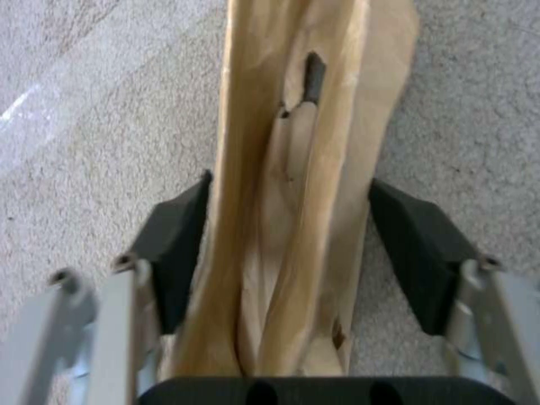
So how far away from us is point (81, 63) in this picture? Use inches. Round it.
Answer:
Estimated at 7 inches.
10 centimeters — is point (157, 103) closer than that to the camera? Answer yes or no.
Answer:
No.
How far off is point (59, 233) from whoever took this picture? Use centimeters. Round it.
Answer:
Estimated at 18 centimeters.
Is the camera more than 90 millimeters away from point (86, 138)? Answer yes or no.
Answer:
Yes.
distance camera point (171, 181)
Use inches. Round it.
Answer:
Point (171, 181) sits about 6 inches away.
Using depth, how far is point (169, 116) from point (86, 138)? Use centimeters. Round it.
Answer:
About 6 centimeters, straight-line.
